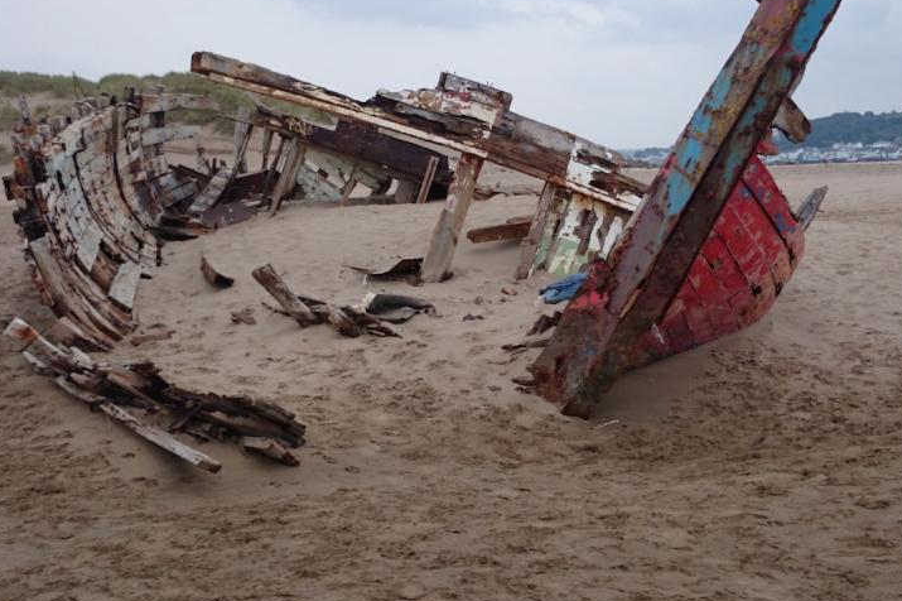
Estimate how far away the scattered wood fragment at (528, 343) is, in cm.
710.2
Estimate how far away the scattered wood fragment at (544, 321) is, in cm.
735.2
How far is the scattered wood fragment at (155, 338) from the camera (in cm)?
838.3
